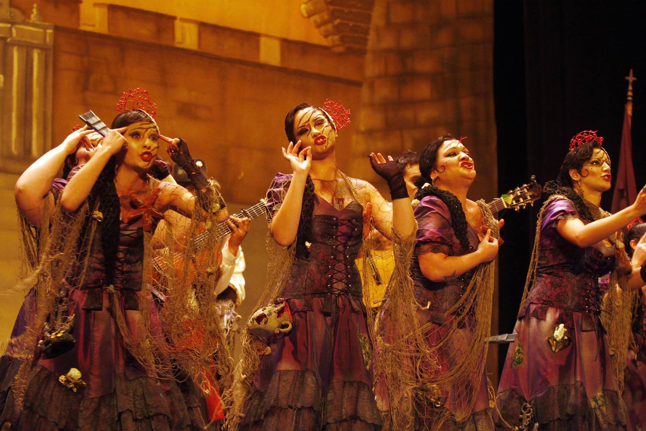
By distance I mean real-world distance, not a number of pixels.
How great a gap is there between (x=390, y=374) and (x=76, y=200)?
5.01 ft

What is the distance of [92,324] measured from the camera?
6.29 m

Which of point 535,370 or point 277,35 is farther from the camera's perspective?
point 277,35

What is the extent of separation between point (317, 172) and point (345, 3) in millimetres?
6139

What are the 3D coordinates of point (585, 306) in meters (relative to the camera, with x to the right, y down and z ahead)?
(1.27, 0.44, 8.09)

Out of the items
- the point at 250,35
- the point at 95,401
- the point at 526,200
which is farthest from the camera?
the point at 250,35

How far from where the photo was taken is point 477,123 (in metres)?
14.0

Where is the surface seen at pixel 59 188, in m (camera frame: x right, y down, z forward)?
(-1.05, -0.11, 6.69)

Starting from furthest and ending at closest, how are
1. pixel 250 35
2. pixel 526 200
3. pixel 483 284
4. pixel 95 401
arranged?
1. pixel 250 35
2. pixel 526 200
3. pixel 483 284
4. pixel 95 401

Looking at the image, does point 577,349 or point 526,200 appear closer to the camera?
point 577,349

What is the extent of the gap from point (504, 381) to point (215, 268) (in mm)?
2069

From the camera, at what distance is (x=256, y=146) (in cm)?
1239

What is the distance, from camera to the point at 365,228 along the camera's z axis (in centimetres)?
728

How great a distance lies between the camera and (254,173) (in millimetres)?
12344

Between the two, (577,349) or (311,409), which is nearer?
(311,409)

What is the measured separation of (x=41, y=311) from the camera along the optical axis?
20.5ft

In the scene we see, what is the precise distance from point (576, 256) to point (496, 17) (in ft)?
20.1

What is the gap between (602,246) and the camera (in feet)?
27.6

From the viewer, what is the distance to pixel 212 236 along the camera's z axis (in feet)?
22.0

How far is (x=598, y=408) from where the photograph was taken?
305 inches

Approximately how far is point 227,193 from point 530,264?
406cm

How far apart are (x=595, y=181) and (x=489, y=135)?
519 cm

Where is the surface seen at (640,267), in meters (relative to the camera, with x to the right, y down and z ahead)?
(1.73, 0.28, 9.11)
